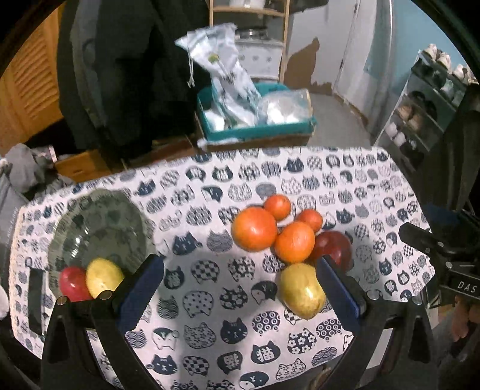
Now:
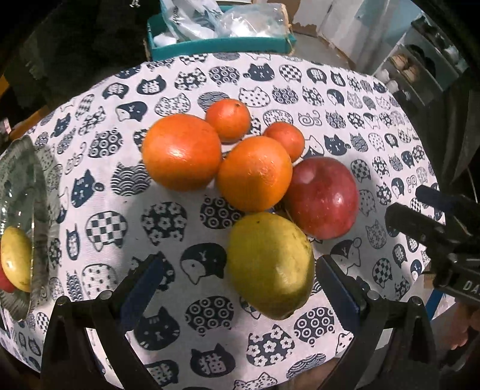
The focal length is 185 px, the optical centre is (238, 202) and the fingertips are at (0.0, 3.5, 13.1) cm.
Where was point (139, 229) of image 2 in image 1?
[227, 272]
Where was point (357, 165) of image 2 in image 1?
[358, 228]
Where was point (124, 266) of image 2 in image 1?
[217, 293]
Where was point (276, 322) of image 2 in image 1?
[304, 326]
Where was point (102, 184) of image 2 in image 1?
[201, 243]
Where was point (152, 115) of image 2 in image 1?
[227, 198]
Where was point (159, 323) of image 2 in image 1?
[236, 326]
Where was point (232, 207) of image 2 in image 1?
[280, 260]
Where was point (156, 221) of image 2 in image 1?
[237, 268]
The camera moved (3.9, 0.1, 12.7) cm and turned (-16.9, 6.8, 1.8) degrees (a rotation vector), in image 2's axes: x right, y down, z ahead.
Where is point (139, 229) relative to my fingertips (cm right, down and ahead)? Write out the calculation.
Match in image 1: (227, 272)
Lens distortion: too large to triangulate
Depth by eye ≈ 14.1 cm
Right of the camera ≈ -8.5 cm
Down from the camera ≈ 2.3 cm
From the fingertips = (right, down, depth) − fingertips = (-8.5, 2.3, 14.1) − (0.0, 3.5, 13.1) = (-8.5, -1.2, 1.0) cm
Between the fingers? no
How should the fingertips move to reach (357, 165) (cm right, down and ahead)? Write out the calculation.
Match in image 1: (358, 228)
Lens distortion: too large to triangulate
Depth by eye ≈ 21.9 cm
Right of the camera ≈ 16.8 cm
Down from the camera ≈ -5.3 cm
From the fingertips = (right, down, depth) − fingertips = (16.8, -5.3, 21.9) − (0.0, 3.5, 13.1) = (16.8, -8.8, 8.8) cm
Between the fingers? no
